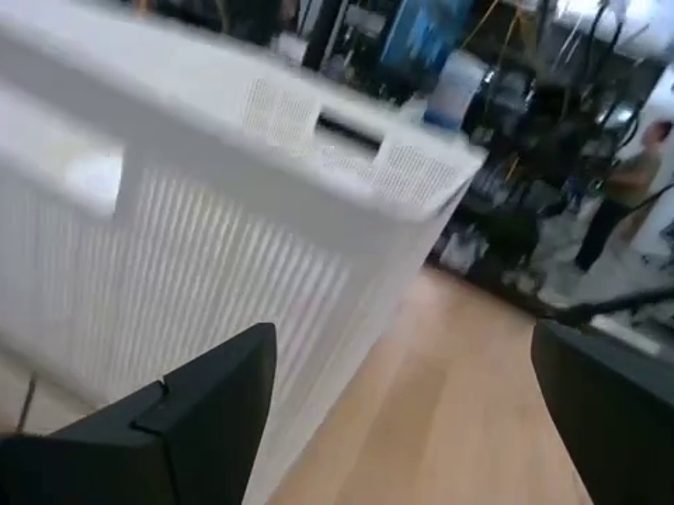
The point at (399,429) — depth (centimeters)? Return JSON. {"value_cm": 37.7}
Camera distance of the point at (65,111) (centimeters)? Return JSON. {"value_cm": 17.4}
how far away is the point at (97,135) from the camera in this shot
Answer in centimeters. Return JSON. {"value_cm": 17.1}
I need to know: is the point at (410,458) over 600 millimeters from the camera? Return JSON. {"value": false}
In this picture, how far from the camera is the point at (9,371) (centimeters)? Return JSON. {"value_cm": 25.3}
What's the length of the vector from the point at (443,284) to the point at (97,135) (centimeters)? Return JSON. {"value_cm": 58.9}
